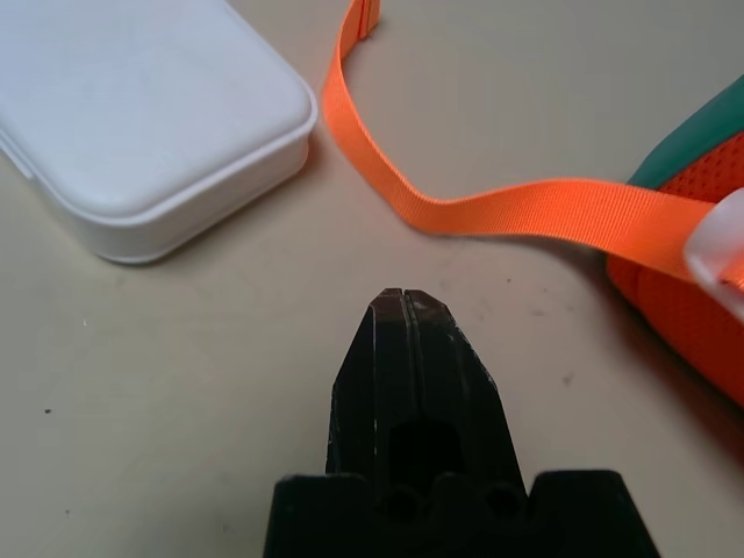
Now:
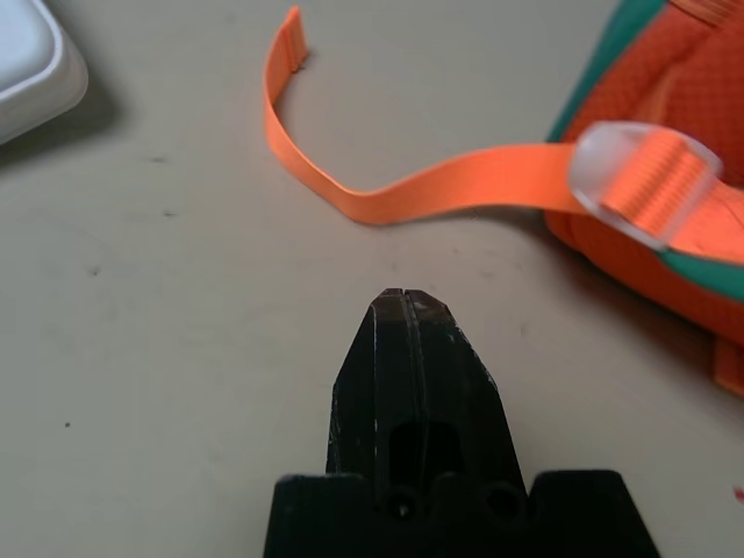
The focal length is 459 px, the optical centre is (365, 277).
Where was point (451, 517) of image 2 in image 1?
on the gripper
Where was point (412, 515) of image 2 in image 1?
on the gripper
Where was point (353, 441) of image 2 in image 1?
on the gripper
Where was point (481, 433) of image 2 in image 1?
on the gripper
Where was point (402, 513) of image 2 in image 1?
on the gripper
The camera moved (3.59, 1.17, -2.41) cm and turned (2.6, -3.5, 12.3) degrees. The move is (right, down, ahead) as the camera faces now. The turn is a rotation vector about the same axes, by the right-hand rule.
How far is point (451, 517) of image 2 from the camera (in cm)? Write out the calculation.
Same point in image 1: it moves with the camera, so can't triangulate
Depth ≈ 6.2 cm
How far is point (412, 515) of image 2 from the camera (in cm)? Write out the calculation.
Same point in image 1: it moves with the camera, so can't triangulate
Depth ≈ 6.5 cm
